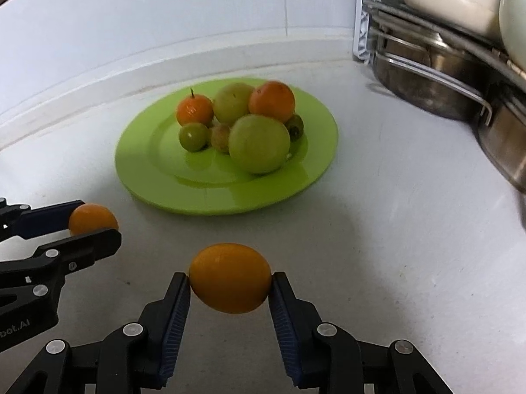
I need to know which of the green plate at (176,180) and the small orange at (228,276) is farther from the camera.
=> the green plate
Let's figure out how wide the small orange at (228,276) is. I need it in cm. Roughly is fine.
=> 4 centimetres
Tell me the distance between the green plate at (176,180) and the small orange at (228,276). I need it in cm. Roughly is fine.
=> 14 centimetres
